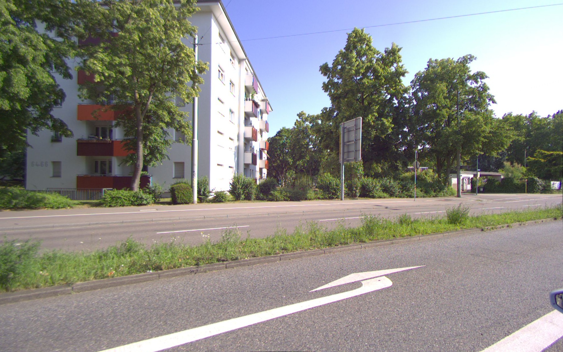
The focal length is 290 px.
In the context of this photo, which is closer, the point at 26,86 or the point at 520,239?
the point at 520,239

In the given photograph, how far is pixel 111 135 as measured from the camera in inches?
868

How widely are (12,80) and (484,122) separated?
3515 cm

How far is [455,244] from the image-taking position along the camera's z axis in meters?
6.63

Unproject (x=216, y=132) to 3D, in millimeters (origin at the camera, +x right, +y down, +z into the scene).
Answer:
(-5699, -3741, 24375)

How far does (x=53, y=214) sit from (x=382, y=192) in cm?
2217

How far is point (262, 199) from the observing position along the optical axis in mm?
18745

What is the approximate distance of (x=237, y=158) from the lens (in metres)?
30.4

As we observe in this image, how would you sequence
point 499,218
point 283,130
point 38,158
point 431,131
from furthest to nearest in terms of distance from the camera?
point 283,130 > point 431,131 > point 38,158 > point 499,218

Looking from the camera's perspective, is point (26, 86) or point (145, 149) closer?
point (26, 86)

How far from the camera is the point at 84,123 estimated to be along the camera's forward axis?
2272cm

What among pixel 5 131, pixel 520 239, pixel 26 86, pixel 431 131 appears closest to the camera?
pixel 520 239

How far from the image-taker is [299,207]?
1493 centimetres

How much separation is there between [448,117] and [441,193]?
8316 mm

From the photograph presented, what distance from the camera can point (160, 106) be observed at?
17.3 meters

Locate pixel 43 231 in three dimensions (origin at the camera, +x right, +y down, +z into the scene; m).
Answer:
(-6.92, 1.49, 8.33)

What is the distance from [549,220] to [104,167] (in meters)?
27.5

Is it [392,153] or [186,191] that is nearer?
[186,191]

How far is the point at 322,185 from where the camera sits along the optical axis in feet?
73.6

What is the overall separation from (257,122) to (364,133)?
1714cm

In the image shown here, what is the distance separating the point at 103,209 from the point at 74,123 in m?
13.9

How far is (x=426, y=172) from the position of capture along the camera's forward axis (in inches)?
1915

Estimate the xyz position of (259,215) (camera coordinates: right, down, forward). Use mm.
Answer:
(-1031, 1538, 12505)
